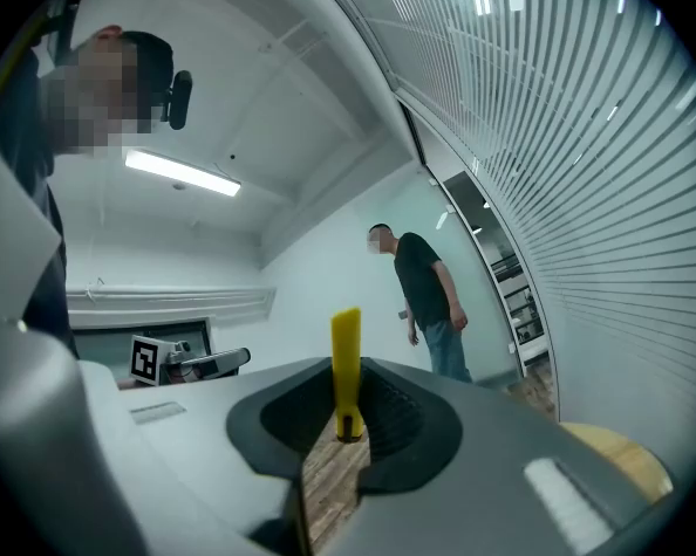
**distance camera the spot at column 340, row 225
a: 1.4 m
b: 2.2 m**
b

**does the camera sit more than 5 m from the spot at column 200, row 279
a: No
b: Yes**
a

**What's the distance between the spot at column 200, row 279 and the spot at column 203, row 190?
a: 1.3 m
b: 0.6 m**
a

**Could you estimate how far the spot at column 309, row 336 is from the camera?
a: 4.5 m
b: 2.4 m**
b

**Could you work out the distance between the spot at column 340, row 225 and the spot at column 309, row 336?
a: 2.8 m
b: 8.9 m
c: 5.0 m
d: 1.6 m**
d

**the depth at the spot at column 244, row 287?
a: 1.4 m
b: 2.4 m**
b

